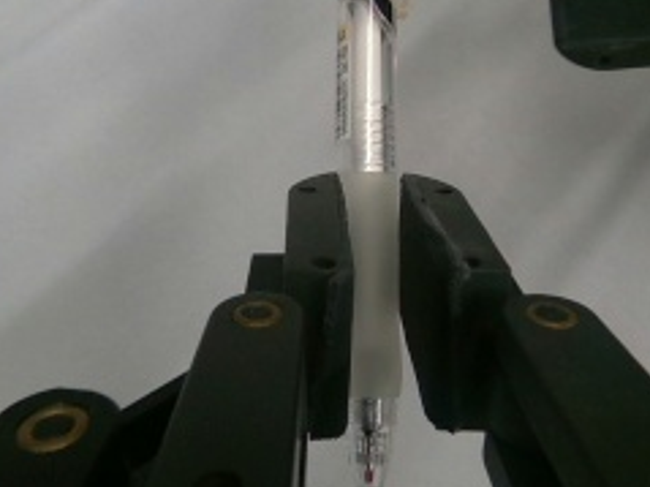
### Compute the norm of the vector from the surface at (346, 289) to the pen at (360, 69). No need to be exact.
Approx. 39 millimetres

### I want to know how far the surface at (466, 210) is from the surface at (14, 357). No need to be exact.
Approx. 120 millimetres

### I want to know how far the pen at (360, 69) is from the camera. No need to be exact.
Approx. 98 millimetres

